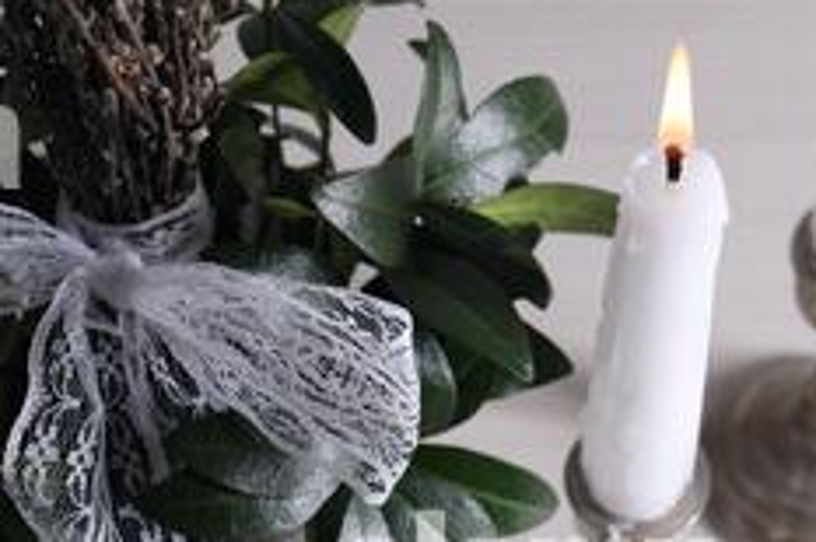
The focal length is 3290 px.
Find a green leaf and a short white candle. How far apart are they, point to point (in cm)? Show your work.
Green leaf: at (229, 512), depth ≈ 69.5 cm
Short white candle: at (656, 319), depth ≈ 70.3 cm
Offset in the image plane ≈ 10.0 cm
Depth offset = 70.3 - 69.5 = 0.8 cm
Total distance = √(offset in the image plane² + depth offset²) = √(10.0² + 0.8²) = 10.0 cm
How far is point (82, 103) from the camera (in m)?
0.662
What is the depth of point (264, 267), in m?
0.695
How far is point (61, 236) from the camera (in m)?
0.687
